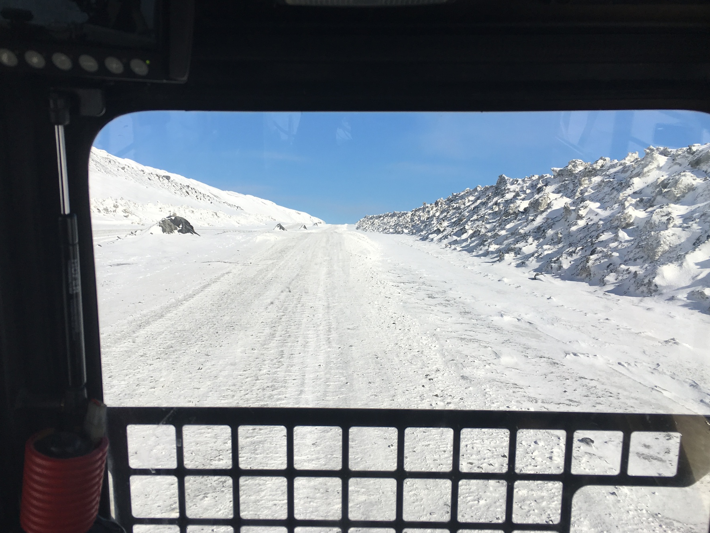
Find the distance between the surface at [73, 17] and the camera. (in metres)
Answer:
0.490 metres
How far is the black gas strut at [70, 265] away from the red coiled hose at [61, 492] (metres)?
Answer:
0.279 metres
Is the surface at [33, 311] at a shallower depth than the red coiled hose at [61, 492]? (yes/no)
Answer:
no
